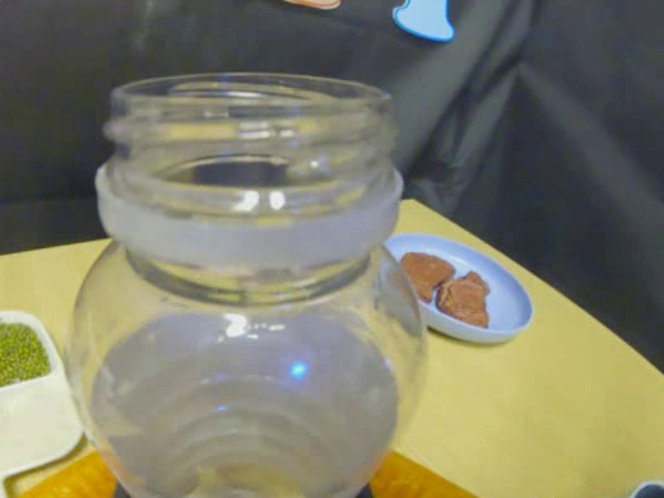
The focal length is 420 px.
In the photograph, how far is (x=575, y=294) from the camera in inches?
38.18

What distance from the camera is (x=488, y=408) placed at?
327 millimetres

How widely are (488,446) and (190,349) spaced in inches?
12.33

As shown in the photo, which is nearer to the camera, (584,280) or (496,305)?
(496,305)

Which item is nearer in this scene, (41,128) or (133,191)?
(133,191)

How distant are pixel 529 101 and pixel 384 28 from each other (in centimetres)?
55.8

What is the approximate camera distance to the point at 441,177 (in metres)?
0.892

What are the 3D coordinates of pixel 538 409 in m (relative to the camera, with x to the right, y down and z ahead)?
(0.206, 0.166, 0.338)

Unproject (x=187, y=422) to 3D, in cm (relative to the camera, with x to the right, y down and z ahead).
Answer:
(-2.3, 3.4, 6.2)

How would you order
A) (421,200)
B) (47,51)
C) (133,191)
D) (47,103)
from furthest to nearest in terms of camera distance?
(421,200) → (47,103) → (47,51) → (133,191)

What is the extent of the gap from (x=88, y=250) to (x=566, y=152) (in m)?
1.069

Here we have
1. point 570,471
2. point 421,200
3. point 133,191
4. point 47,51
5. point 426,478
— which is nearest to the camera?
point 133,191

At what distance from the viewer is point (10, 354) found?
0.200 m

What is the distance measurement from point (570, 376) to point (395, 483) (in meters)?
0.400

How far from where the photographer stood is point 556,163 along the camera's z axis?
95.7 centimetres

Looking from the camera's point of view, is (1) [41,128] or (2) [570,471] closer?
(2) [570,471]

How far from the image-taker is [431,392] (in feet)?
1.082

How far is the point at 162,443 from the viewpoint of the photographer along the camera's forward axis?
0.205 ft

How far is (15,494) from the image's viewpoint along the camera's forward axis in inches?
5.20

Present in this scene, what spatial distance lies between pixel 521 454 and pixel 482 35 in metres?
0.928

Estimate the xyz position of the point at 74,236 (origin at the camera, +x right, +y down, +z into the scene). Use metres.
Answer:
(-0.327, -0.024, 0.465)

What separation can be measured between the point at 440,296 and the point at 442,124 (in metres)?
0.552

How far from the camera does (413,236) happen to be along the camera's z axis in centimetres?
52.7
